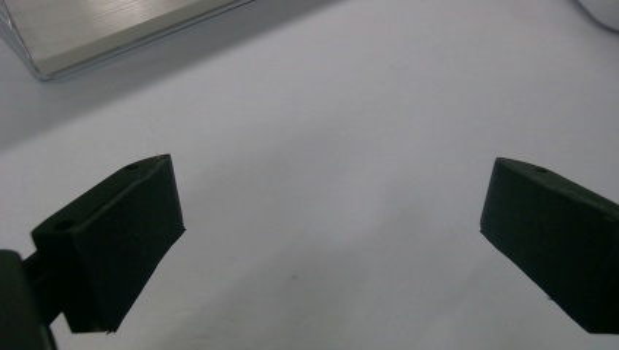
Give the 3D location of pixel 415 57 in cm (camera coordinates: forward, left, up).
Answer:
(21.7, -7.2, 8.1)

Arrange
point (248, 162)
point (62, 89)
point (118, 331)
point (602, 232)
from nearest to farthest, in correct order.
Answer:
point (602, 232), point (118, 331), point (248, 162), point (62, 89)

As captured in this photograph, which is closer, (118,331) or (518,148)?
(118,331)

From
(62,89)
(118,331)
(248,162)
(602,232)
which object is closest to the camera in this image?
(602,232)

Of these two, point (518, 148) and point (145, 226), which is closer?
point (145, 226)

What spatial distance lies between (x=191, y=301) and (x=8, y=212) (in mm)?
105

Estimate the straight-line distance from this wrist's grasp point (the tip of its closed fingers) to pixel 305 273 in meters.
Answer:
0.047

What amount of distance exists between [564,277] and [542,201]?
0.68 inches

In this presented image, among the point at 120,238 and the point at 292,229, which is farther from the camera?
the point at 292,229

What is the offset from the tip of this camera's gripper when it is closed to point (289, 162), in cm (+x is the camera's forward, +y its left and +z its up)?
(5.5, 2.0, 0.9)

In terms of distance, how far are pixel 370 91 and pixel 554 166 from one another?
10.8 centimetres

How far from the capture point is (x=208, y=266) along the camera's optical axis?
5.34 inches

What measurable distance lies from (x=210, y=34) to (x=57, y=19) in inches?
4.05

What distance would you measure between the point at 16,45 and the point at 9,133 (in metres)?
0.072

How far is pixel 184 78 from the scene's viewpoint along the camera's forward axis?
0.672 ft

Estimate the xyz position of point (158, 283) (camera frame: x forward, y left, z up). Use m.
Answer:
(0.131, 0.063, -0.045)

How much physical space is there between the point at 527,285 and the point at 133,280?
146mm

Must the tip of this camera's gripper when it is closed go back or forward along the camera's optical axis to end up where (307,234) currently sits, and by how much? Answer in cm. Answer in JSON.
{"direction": "forward", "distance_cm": 3.3}

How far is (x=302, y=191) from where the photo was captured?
15.7cm

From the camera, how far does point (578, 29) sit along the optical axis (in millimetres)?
235

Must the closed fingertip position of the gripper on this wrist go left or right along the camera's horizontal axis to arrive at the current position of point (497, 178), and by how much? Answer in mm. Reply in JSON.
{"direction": "right", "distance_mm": 43}

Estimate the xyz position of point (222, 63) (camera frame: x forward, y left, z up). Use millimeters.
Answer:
(213, 59, 75)

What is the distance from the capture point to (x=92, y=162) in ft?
0.548

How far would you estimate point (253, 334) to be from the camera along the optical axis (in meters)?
0.121

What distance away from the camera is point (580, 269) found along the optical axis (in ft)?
0.216

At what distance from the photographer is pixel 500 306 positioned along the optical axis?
12.6 cm

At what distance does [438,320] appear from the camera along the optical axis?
124 mm
